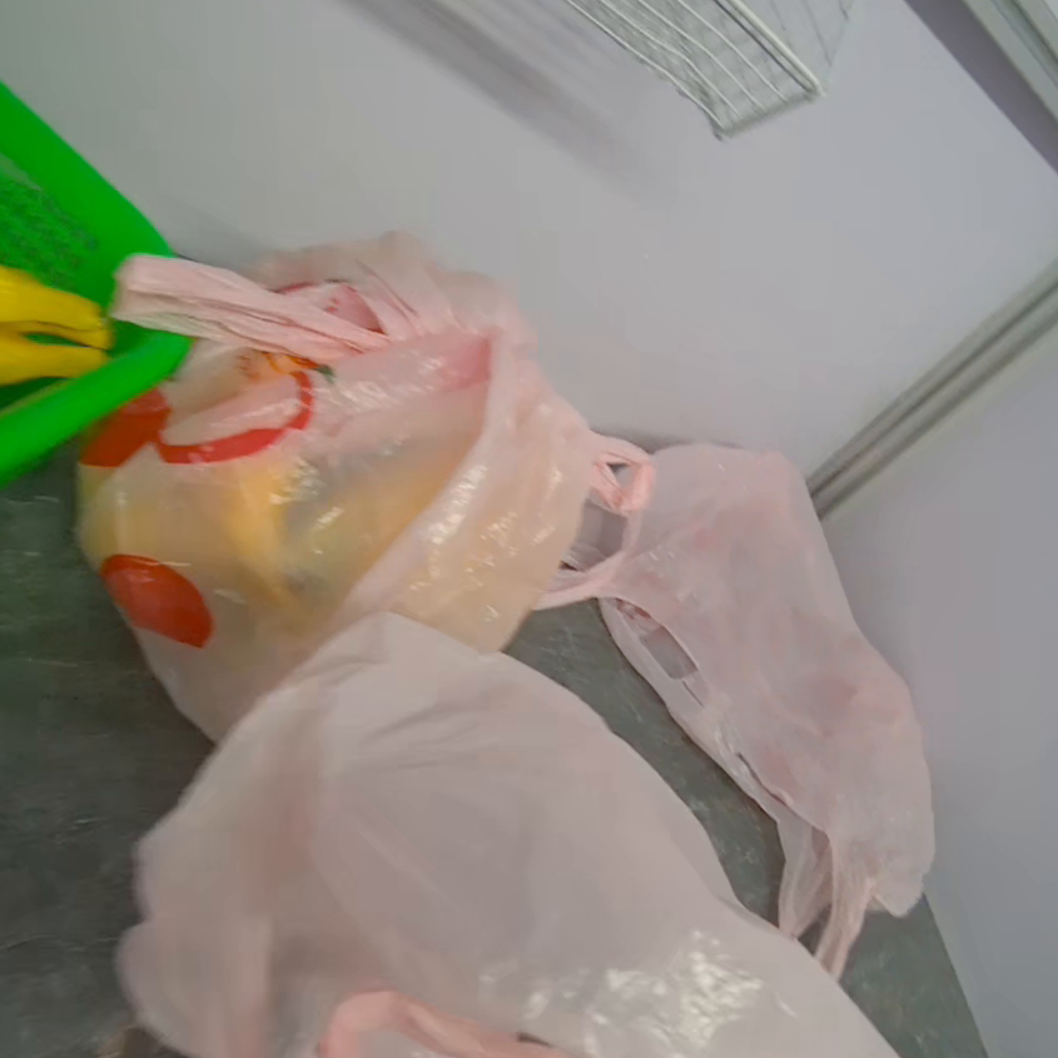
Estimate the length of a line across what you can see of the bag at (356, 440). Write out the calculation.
Actual span: about 21.1 cm
Endpoints: (78, 527), (545, 382)
Span in the image = sqrt((545 - 78)^2 + (527 - 382)^2) = 489 px
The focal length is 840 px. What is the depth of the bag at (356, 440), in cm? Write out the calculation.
Distance = focal length * actual span / span in the image = 840 * 21.1 / 489 = 36.2 cm
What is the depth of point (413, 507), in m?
0.37
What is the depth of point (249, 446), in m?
0.34
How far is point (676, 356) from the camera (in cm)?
72.2
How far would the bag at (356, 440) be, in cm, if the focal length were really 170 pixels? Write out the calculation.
Distance = focal length * actual span / span in the image = 170 * 21.1 / 489 = 7.3 cm
